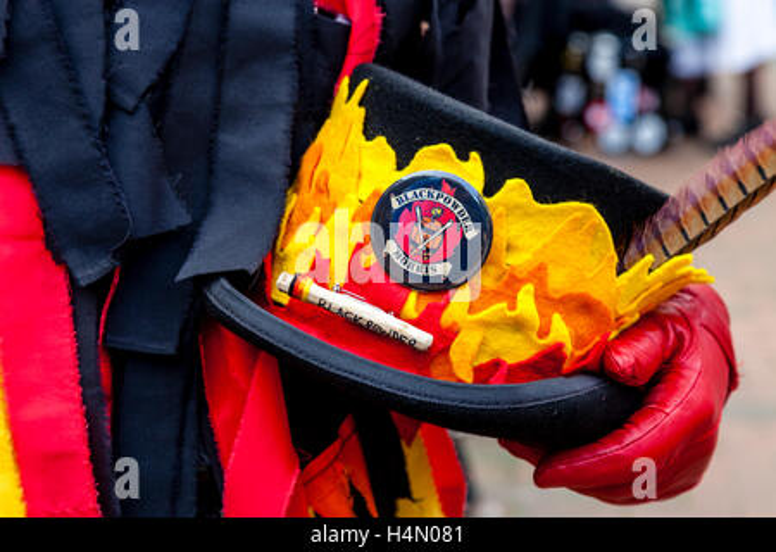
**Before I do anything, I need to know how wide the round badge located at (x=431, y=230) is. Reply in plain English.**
Maybe 0.057 meters.

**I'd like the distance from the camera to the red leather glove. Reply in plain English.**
0.676 meters from the camera.

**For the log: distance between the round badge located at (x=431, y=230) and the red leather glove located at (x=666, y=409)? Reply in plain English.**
I'd say 0.143 meters.

